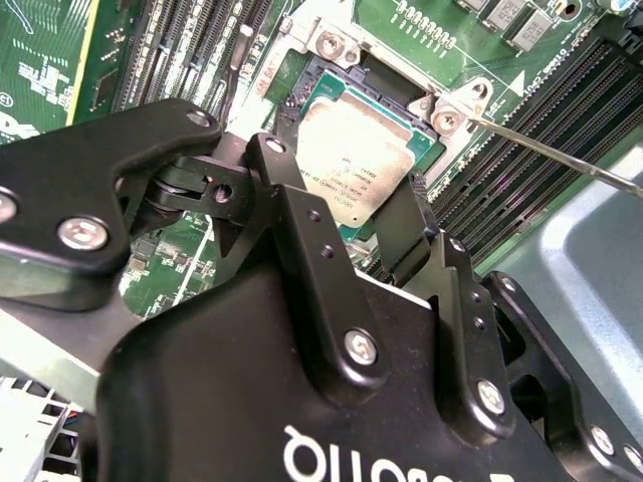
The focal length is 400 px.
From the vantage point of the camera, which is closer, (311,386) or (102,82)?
(311,386)

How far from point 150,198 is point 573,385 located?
0.385 ft

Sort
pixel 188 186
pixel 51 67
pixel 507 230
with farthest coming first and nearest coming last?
1. pixel 507 230
2. pixel 51 67
3. pixel 188 186

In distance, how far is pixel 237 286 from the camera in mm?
76

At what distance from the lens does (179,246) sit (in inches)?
7.01

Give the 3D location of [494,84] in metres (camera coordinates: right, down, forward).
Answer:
(0.058, -0.051, 0.131)

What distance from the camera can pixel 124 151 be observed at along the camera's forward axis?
0.082 meters

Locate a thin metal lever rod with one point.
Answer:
[563, 162]

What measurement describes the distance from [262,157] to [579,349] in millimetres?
122

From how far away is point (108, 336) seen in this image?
6.3 cm

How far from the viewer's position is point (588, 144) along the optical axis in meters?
0.142

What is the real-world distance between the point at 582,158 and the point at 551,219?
0.030 m

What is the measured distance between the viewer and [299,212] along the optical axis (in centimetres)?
9.0

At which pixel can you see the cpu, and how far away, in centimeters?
(357, 151), 13.5 centimeters

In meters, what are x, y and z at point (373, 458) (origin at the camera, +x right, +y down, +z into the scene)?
(0.008, 0.034, 0.061)

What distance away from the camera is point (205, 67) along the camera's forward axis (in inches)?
5.03

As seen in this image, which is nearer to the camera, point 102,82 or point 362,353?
point 362,353

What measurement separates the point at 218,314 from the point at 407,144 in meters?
0.097

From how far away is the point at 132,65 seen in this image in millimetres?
125
